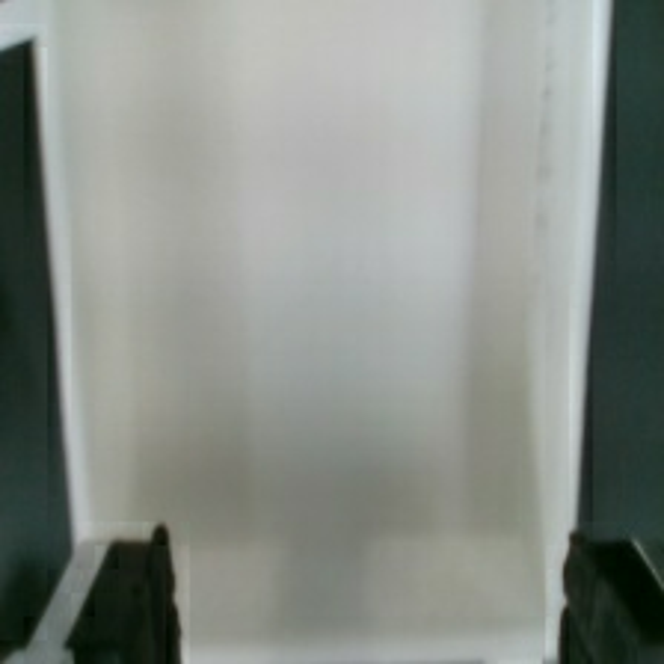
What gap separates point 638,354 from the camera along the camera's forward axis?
210 mm

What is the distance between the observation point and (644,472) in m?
0.218

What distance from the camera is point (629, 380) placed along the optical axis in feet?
0.694
